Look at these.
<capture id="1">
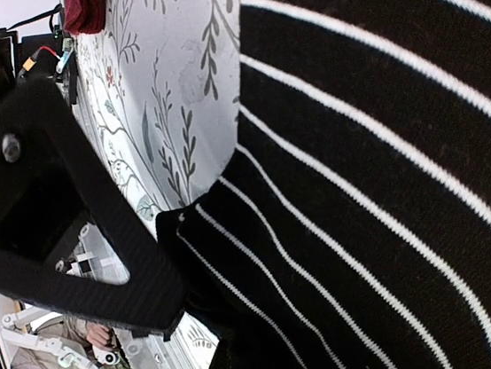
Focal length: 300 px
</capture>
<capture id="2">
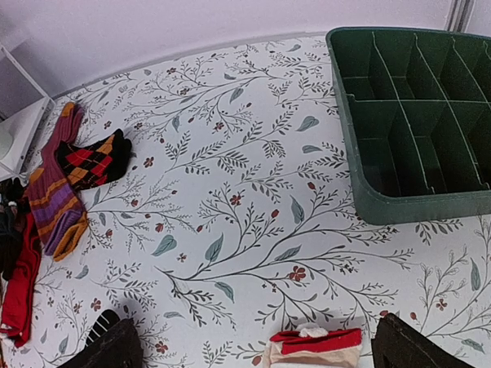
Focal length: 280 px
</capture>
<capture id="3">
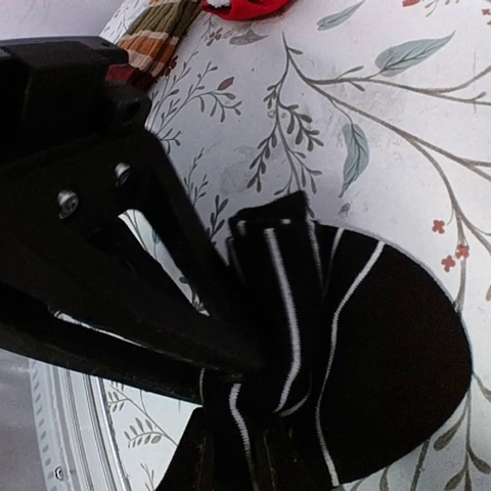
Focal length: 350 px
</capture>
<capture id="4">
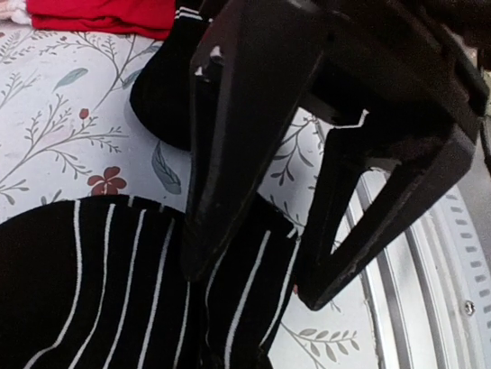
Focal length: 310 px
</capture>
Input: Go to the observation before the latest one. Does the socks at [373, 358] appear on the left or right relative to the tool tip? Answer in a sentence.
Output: To line up with the socks at [373, 358], the gripper must shift right.
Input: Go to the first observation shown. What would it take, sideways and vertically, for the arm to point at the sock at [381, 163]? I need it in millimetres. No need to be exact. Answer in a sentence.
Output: In the plane normal to the approach direction, the tool must move to align with the sock at [381, 163] by 22 millimetres to the right and 72 millimetres up.
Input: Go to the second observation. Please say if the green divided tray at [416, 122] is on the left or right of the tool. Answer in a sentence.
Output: The lateral correction needed for the green divided tray at [416, 122] is to the right.
